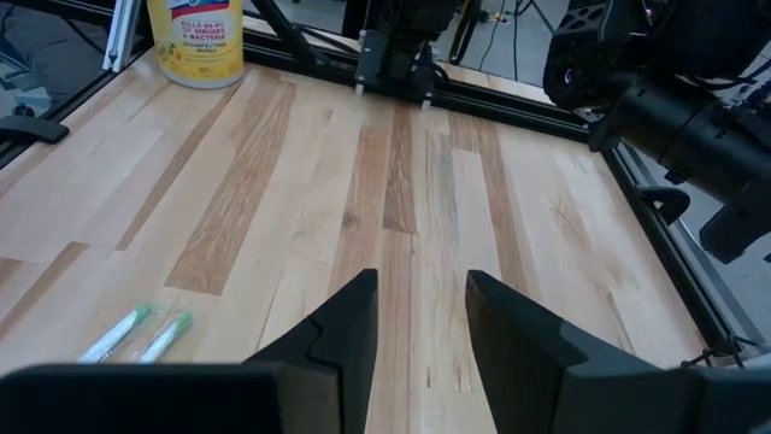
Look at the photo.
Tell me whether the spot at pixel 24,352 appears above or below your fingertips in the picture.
below
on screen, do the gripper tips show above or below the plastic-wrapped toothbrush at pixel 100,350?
above
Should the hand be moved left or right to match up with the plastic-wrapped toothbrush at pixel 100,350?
left
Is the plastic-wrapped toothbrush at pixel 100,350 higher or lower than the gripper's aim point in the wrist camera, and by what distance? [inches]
down: 5.1 inches
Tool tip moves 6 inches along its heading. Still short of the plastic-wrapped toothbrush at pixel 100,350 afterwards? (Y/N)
N
